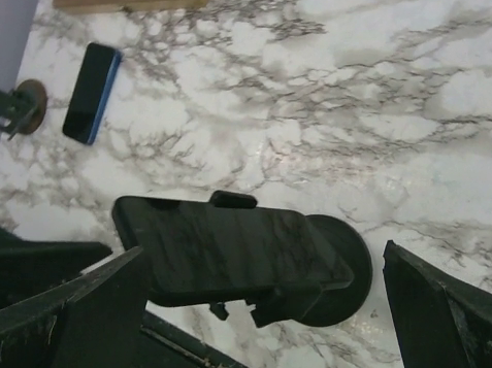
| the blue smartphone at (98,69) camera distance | 585 millimeters |
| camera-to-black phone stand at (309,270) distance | 248 millimeters |
